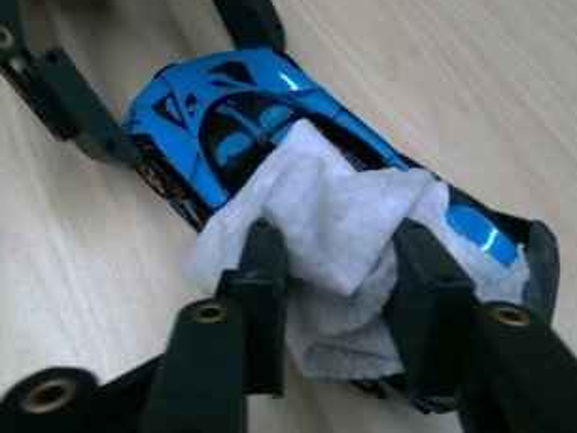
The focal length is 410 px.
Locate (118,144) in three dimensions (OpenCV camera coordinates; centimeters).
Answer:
(-5.1, -2.2, 12.4)

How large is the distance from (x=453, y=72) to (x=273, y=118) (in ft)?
0.354

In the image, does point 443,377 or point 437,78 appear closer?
point 443,377

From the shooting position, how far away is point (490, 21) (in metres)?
0.219

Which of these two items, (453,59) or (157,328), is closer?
(157,328)

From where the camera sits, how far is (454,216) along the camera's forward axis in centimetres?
9.9

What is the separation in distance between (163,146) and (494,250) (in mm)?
99

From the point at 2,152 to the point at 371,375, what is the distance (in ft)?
0.480

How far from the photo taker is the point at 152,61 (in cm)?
17.7

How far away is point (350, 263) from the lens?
8.5 centimetres

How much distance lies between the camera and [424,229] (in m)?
0.087

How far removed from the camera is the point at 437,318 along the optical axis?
0.069 metres

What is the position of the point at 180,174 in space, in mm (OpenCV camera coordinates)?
(-33, -13, 127)

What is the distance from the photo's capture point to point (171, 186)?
0.424 ft

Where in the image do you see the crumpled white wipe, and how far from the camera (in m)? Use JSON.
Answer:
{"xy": [339, 225], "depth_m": 0.087}

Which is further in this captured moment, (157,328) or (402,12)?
(402,12)

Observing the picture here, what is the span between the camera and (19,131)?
15.3 centimetres

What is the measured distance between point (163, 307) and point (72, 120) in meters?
0.062
